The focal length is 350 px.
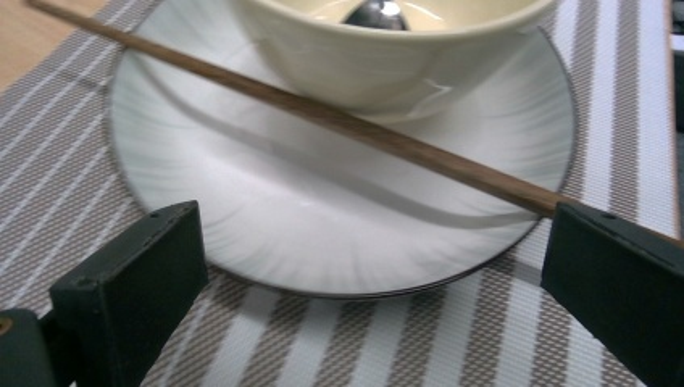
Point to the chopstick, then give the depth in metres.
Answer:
[339, 121], 0.121 metres

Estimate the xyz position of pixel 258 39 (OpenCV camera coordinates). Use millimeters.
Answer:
(-26, -48, 110)

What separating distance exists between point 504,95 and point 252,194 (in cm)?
11.9

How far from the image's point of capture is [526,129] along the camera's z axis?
0.475 feet

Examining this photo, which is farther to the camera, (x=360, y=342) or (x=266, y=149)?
(x=266, y=149)

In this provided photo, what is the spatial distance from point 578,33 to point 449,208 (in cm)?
14.9

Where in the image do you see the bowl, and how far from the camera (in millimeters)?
[387, 55], 91 millimeters

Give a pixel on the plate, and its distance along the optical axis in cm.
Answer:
[323, 210], 13.7 cm

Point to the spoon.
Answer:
(373, 13)

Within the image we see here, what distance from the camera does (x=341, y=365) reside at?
118 mm

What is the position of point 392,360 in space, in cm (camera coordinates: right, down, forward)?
(1.8, 5.7, 11.9)

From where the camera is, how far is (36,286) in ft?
0.419

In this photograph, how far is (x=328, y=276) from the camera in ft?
0.360

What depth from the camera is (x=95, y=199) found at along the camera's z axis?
143 millimetres

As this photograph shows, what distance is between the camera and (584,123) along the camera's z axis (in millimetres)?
169

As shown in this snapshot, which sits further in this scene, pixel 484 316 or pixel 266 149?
pixel 266 149

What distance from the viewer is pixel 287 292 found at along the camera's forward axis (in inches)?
3.87

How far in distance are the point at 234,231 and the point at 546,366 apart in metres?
0.118

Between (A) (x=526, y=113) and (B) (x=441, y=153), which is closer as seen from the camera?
(B) (x=441, y=153)

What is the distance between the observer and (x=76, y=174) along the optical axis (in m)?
0.148

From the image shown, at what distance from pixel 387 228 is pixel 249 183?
58 millimetres
